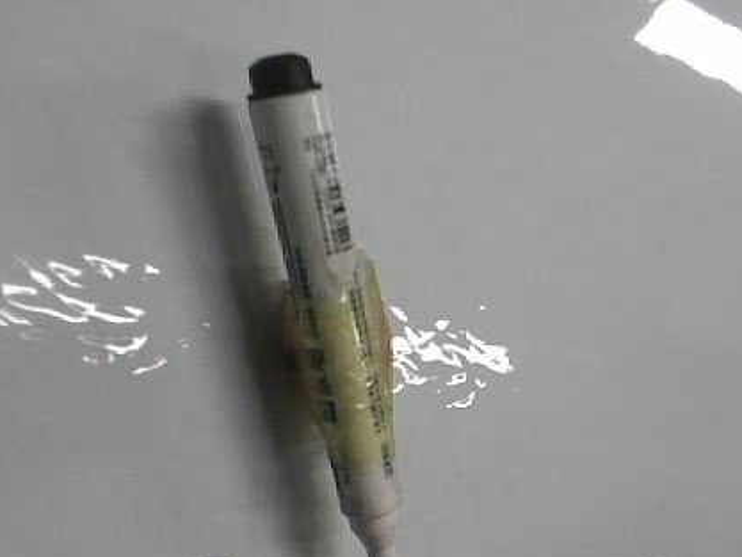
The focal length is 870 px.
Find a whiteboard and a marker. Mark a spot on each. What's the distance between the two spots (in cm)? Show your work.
Whiteboard: at (700, 326), depth: about 32.0 cm
Marker: at (344, 331), depth: about 19.3 cm
Gap across the image: about 11.6 cm
Depth gap = 32.0 - 19.3 = 12.7 cm
Distance = sqrt(gap across the image^2 + depth gap^2) = sqrt(11.6^2 + 12.7^2) = 17.2 cm
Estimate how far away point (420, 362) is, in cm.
24.1
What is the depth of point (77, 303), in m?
0.18
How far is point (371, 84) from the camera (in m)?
0.22
